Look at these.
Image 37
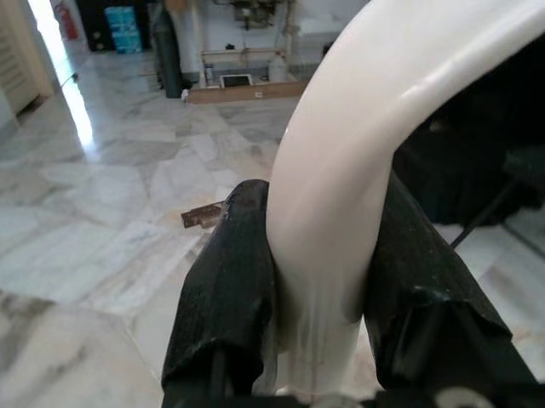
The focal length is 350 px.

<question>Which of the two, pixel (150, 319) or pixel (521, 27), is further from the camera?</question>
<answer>pixel (150, 319)</answer>
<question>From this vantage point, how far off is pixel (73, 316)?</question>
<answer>961 millimeters</answer>
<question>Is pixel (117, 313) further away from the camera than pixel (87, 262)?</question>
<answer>no</answer>
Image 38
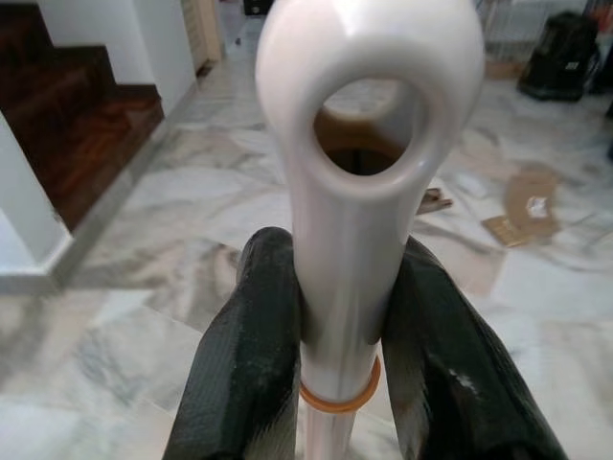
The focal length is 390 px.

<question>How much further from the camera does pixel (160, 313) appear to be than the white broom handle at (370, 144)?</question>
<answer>954 millimeters</answer>
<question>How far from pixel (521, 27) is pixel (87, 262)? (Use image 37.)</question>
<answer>1278 millimeters</answer>
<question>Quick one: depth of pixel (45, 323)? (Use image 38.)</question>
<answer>1002 millimeters</answer>
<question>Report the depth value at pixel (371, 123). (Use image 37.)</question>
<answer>81 millimeters</answer>
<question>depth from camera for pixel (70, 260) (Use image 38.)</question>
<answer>1119 millimeters</answer>
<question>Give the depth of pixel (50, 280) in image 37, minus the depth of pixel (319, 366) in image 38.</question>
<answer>979 millimeters</answer>
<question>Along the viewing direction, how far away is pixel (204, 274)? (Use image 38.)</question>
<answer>1125 millimeters</answer>
